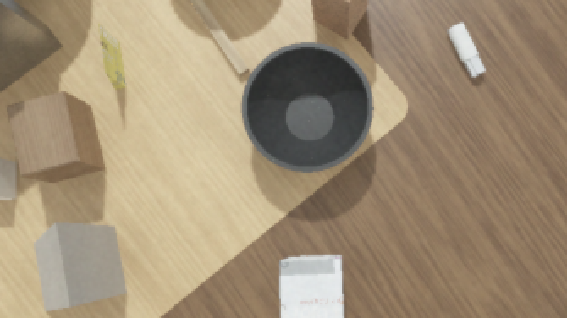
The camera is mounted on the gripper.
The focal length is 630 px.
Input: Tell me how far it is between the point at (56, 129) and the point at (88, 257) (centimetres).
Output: 10.3 centimetres
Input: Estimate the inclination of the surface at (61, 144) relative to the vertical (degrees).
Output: 90°
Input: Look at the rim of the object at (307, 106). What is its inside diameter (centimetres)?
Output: 9.5 centimetres
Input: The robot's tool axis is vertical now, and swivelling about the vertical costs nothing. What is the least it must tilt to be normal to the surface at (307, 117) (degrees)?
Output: 0°
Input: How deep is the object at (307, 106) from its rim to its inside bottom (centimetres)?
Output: 4.2 centimetres
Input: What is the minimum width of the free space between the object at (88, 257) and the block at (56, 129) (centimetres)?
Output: 4.7 centimetres
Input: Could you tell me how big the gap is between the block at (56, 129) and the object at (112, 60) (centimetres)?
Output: 2.4 centimetres
